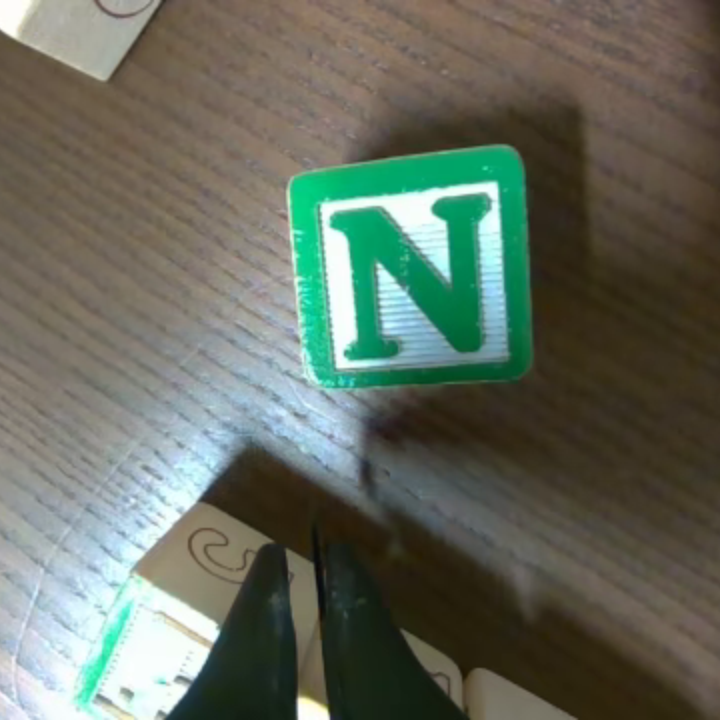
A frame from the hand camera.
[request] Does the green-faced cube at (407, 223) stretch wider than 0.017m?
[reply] Yes.
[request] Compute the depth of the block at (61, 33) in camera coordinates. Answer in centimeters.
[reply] Around 9.7cm.
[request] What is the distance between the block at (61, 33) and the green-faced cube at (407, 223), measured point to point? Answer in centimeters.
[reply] Around 6.1cm.
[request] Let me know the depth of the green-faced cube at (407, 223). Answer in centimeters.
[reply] Around 8.1cm.
